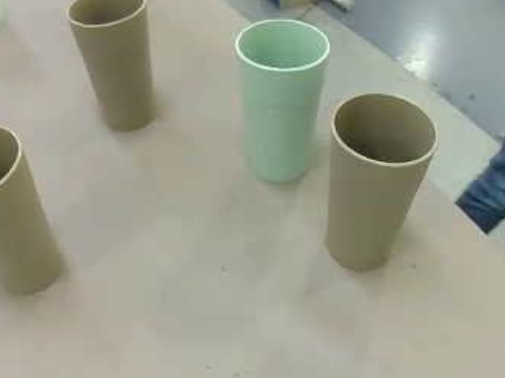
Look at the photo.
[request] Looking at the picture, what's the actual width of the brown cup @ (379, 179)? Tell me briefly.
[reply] The span of the brown cup @ (379, 179) from edge to edge is 75 mm.
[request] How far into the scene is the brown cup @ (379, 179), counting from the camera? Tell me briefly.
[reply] The camera is separated from the brown cup @ (379, 179) by 403 mm.
